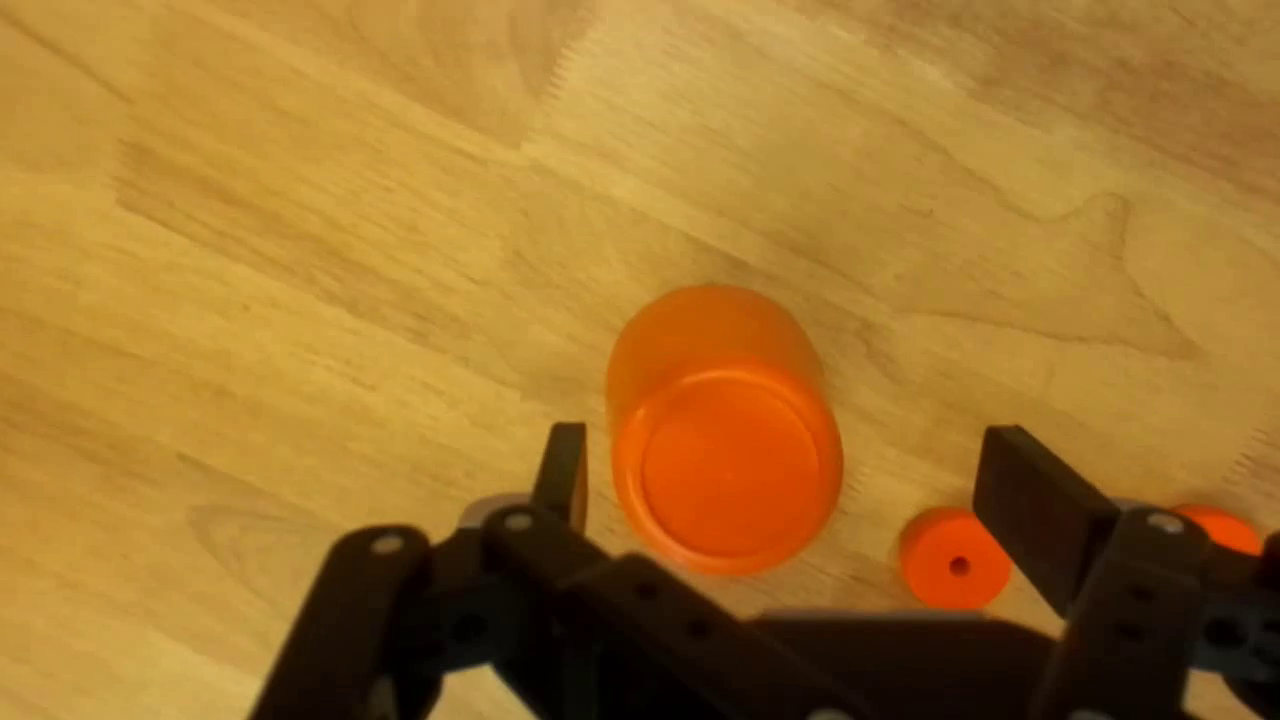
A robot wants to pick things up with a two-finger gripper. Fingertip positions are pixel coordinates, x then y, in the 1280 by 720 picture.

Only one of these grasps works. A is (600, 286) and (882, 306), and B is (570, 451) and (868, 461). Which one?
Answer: B

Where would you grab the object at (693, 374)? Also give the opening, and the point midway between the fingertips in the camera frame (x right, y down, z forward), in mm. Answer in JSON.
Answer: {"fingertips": [[579, 420], [861, 414]], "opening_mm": 77, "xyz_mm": [21, 15, 203]}

